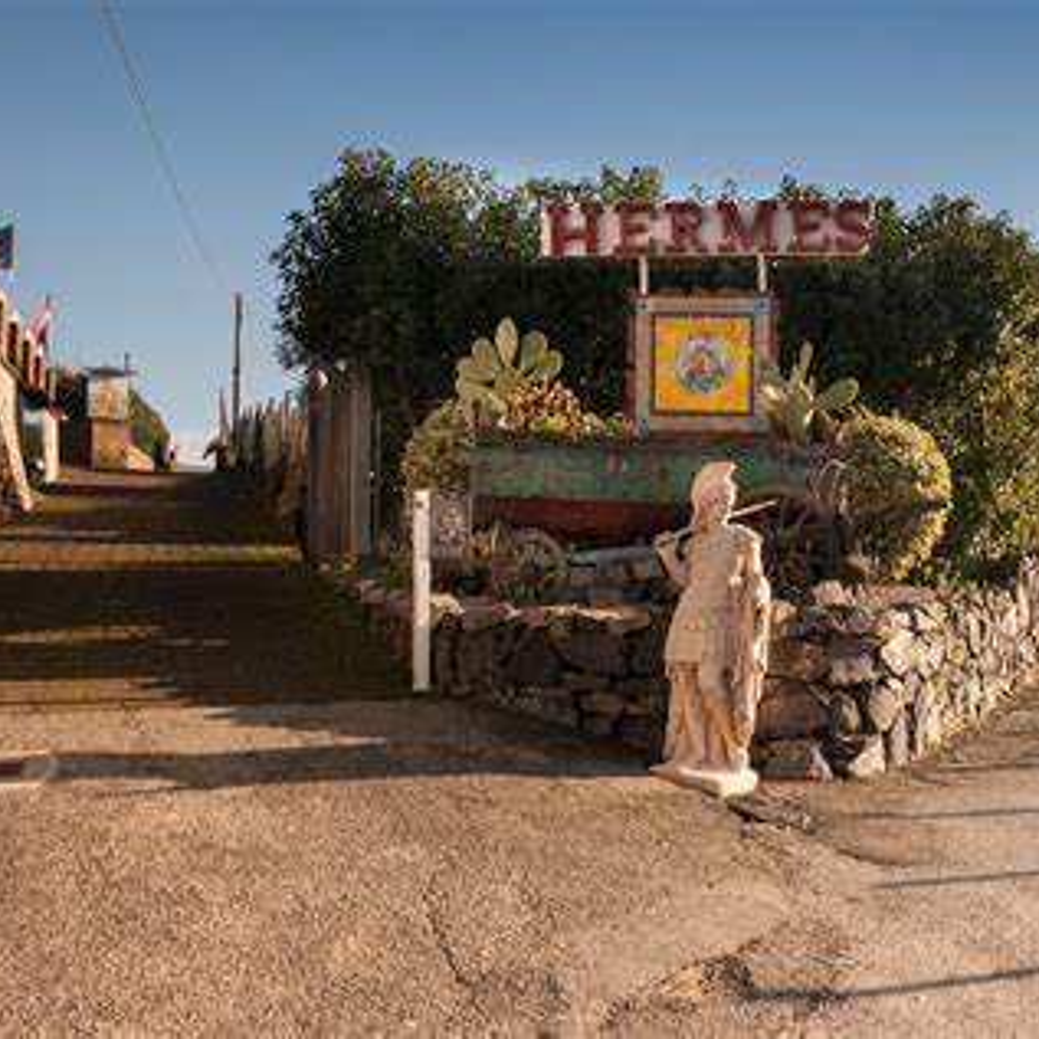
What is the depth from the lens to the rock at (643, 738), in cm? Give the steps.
Edge pixels: (617, 732), (664, 732)
Actual size parallel to the image plane ≈ 31.9 cm
Size in the image = 664 - 617 = 47 px
Focal length ≈ 1330 px
Depth = focal length * actual size / size in the image = 1330 * 31.9 / 47 = 902.7 cm
